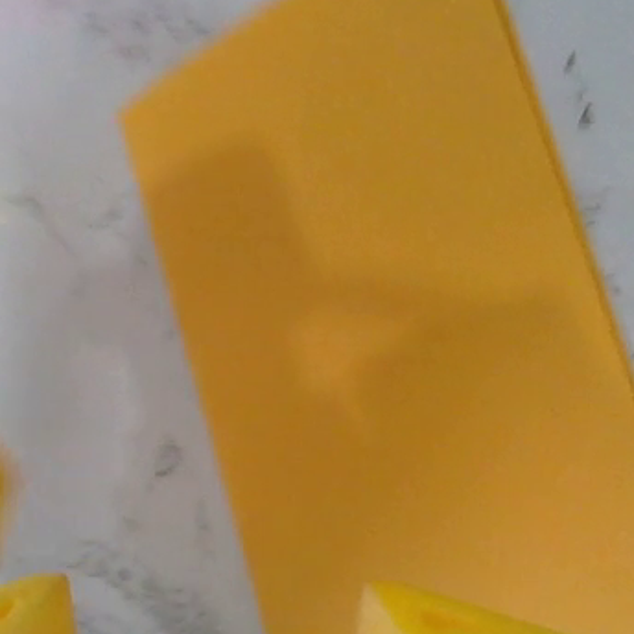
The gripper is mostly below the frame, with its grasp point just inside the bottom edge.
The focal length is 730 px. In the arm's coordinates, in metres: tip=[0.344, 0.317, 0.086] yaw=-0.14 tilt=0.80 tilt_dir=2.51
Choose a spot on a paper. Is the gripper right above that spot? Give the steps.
Paper: pixel (419, 367)
Where the gripper would land: (461, 492)
Gap right in the picture: about -0.011 m
Gap up in the picture: about 0.025 m
Picture right, in the arm's axes = (cos(yaw), sin(yaw)) = (cos(-0.14), sin(-0.14)) = (0.990, -0.140)
Picture up, in the arm's axes = (-sin(yaw), cos(yaw)) = (0.140, 0.990)
Move = gap right * picture right + gap up * picture up = -0.011 * (0.990, -0.140) + 0.025 * (0.140, 0.990) = (-0.007, 0.026) m
Goal = tip + move = (0.344, 0.317) + (-0.007, 0.026) = (0.337, 0.343) m
Distance to move = sqrt((-0.007)^2 + 0.026^2) = 0.027 m
Lined up (within 0.02 m)? 0.027 >= 0.02, so no
